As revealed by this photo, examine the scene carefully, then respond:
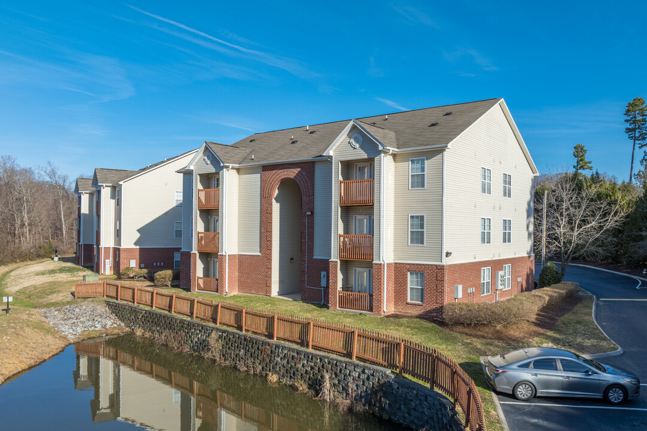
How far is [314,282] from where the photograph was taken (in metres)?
26.8

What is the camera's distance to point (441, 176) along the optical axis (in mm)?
22516

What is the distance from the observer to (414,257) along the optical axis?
910 inches

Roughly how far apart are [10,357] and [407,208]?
20.1 meters

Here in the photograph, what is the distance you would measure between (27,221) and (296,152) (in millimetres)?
60696

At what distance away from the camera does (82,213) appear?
5050cm

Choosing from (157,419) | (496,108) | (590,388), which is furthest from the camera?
(496,108)

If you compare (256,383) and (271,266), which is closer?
(256,383)

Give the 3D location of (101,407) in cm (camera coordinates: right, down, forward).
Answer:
(-849, 737, 1716)

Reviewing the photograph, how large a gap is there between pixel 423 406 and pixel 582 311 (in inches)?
680

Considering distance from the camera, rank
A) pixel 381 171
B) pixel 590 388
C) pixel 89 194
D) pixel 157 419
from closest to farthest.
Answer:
pixel 590 388 → pixel 157 419 → pixel 381 171 → pixel 89 194

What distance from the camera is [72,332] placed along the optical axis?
84.8 feet

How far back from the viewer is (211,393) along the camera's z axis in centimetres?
1820

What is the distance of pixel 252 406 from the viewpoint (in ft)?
55.4

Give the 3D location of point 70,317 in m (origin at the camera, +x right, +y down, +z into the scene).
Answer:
(-15.39, 6.21, 27.28)

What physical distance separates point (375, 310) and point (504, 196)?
40.8 feet

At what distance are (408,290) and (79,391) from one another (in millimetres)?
15580

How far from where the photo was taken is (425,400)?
13117 mm

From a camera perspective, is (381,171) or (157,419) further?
(381,171)

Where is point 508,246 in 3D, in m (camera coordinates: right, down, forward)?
(12.18, 2.03, 29.47)

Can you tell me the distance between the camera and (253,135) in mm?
36688

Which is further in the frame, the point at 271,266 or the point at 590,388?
the point at 271,266

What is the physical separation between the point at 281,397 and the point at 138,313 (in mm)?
13840
